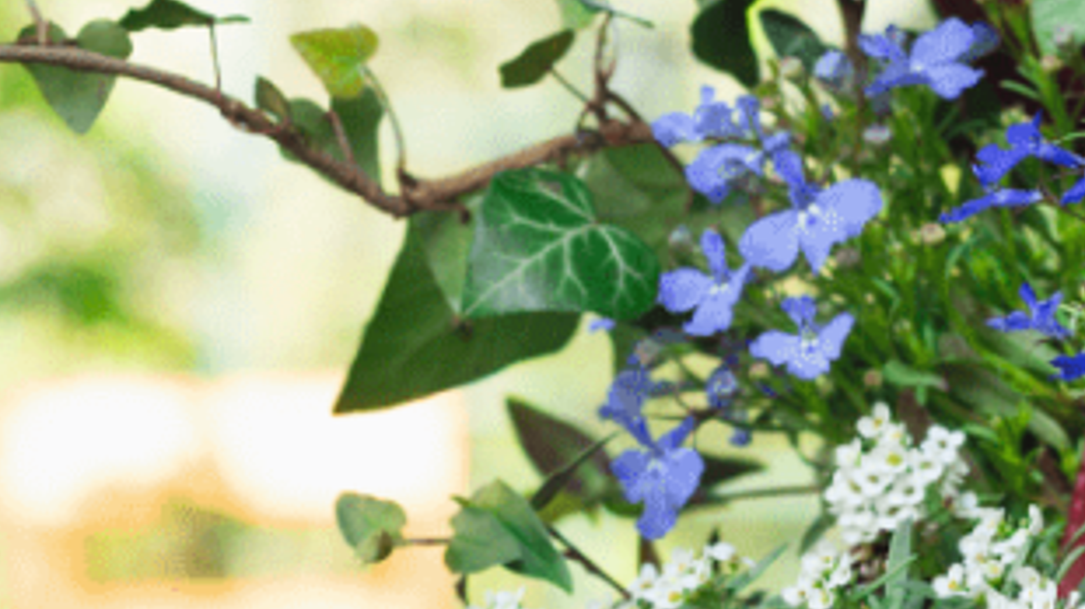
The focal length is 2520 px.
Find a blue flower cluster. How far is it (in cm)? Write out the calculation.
Location: (764, 253)
Edges: (628, 495), (894, 33)
Span in the image = √((894 - 628)² + (495 - 33)²) = 533 px
Actual span ≈ 10.0 cm
Depth = focal length × actual span / span in the image = 2520 × 10.0 / 533 = 47.3 cm
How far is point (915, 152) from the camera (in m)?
0.487
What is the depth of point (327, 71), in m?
0.492
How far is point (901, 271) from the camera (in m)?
0.481
